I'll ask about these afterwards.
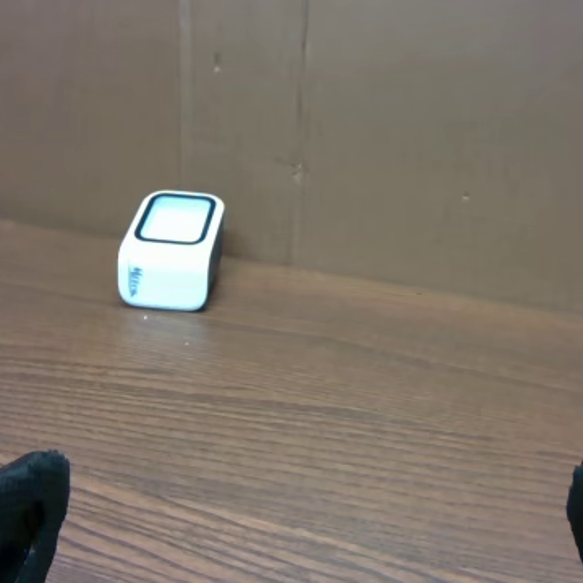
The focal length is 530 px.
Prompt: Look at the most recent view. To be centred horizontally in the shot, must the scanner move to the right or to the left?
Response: right

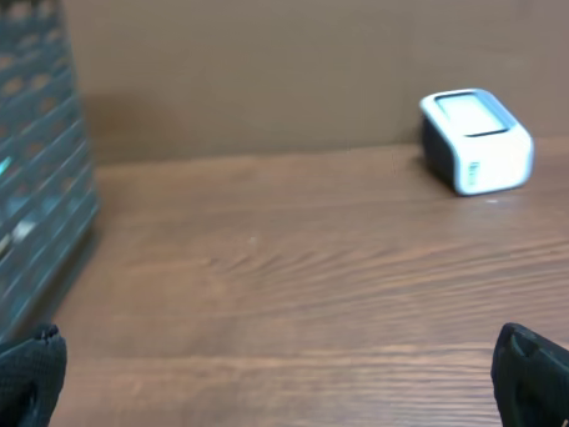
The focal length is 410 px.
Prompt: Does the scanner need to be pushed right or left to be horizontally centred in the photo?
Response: left

